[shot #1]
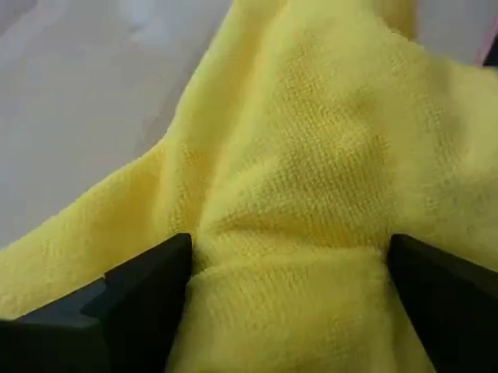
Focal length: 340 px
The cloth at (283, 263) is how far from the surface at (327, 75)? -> About 70 mm.
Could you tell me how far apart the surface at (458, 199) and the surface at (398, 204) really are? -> About 18 mm.
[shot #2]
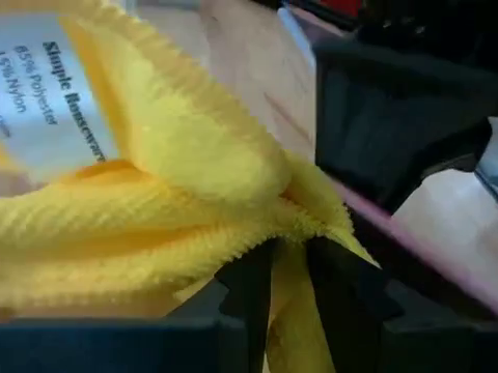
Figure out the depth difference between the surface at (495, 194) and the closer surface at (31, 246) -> About 252 mm.
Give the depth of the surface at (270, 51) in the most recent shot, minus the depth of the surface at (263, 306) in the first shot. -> 365 mm.
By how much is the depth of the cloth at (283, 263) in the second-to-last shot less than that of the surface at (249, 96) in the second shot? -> 234 mm.
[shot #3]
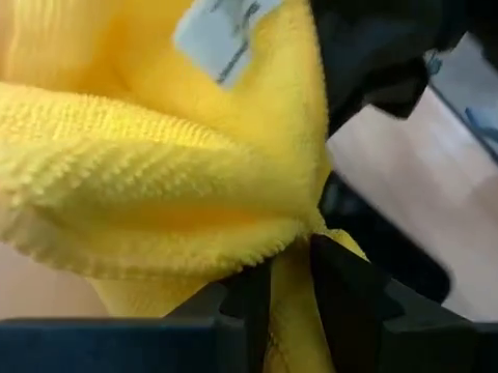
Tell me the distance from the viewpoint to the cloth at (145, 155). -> About 77 mm.
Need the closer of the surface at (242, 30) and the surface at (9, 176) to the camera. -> The surface at (9, 176).
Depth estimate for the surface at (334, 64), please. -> About 109 mm.
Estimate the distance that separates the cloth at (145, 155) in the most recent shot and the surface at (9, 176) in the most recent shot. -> About 26 mm.
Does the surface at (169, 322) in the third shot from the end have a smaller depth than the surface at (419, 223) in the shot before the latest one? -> Yes.
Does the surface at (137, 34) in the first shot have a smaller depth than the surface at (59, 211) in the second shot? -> No.
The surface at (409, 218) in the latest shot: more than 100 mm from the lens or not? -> Yes.
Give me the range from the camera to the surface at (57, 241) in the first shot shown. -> About 118 mm.
